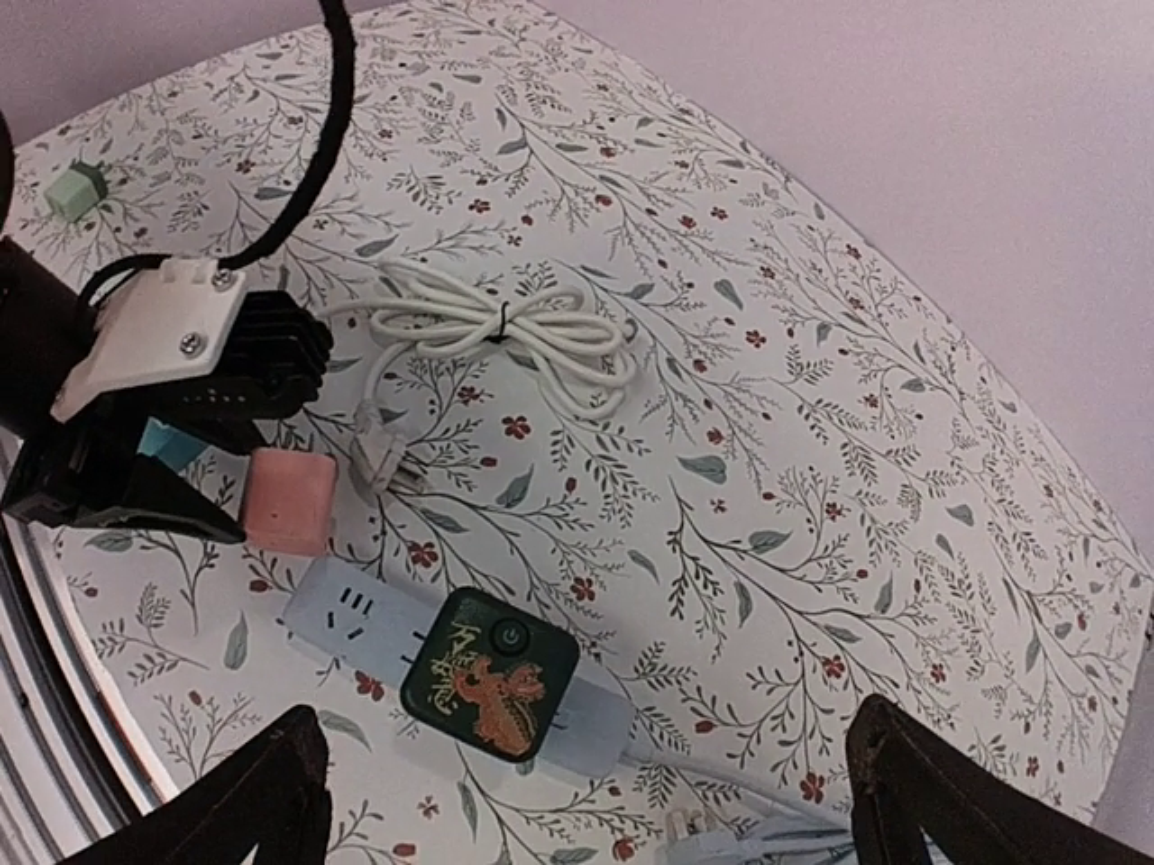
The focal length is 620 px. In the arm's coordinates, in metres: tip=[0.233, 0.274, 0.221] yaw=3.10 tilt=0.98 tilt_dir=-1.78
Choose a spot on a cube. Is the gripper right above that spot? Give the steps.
Cube: at (487, 671)
Going straight down, the gripper lands at: (504, 749)
Offset right in the picture ≈ -0.006 m
Offset up in the picture ≈ 0.030 m
Picture right, in the arm's axes = (cos(yaw), sin(yaw)) = (cos(3.10), sin(3.10)) = (-0.999, 0.042)
Picture up, in the arm's axes = (-sin(yaw), cos(yaw)) = (-0.042, -0.999)
Move = offset right × picture right + offset up × picture up = -0.006 × (-0.999, 0.042) + 0.030 × (-0.042, -0.999) = (0.005, -0.030) m
Target = tip + move = (0.233, 0.274) + (0.005, -0.030) = (0.238, 0.244) m
Length of the move = √(0.005² + (-0.030)²) = 0.030 m
Lined up (within 0.02 m)? 0.030 ≥ 0.02, so no
